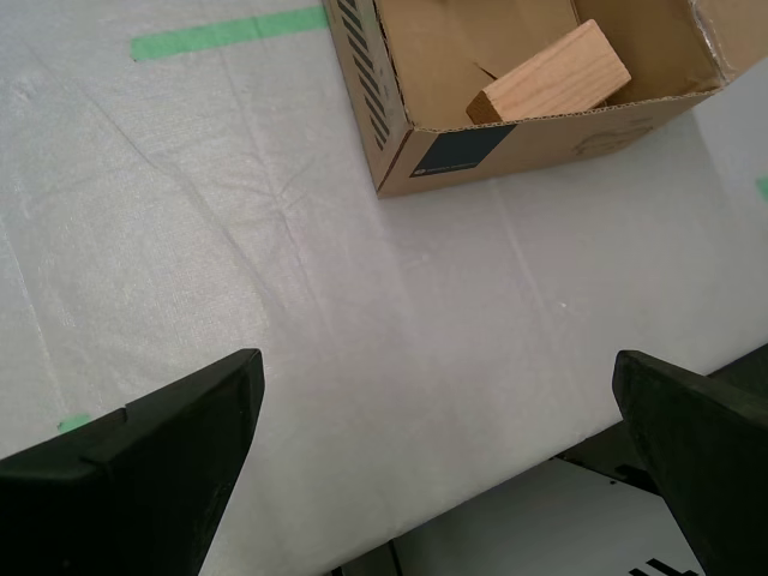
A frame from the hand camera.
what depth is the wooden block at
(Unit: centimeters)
approx. 37.3 cm

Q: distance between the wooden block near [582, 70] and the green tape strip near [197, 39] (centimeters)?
approx. 29.9 cm

